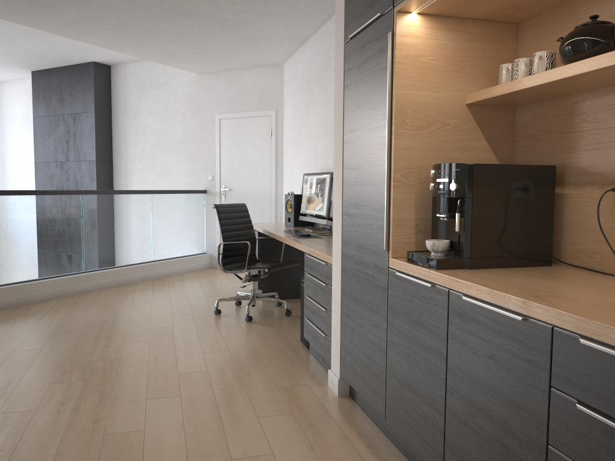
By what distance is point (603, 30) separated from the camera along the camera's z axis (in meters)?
1.69

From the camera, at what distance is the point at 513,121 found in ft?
7.82

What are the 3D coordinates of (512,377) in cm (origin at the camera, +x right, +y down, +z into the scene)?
(58, 41, 150)

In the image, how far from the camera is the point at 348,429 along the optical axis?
254 centimetres

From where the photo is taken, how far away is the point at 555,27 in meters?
2.14

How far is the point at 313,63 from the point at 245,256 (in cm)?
210

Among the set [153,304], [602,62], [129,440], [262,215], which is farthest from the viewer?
[262,215]

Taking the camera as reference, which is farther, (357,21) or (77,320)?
(77,320)

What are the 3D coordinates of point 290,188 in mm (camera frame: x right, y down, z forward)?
(-200, -513, 6450)

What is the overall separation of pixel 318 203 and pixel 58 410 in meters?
2.78

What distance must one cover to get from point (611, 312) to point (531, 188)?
2.64 ft

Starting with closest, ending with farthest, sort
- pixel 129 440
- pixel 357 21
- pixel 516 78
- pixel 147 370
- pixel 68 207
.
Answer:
pixel 516 78 < pixel 129 440 < pixel 357 21 < pixel 147 370 < pixel 68 207

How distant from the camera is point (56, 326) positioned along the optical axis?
4335 mm

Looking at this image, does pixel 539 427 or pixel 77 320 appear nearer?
pixel 539 427

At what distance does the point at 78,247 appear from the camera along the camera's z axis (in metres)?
5.72

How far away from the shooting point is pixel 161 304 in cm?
518

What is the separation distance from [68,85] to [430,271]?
7930 mm

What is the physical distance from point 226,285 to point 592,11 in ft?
16.1

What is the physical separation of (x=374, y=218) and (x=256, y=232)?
306 centimetres

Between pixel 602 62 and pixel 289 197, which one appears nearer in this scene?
pixel 602 62

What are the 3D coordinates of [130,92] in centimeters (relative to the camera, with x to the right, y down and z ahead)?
(-269, -209, 807)

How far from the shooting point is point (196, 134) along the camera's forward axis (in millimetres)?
7488

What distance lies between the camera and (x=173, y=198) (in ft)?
22.8
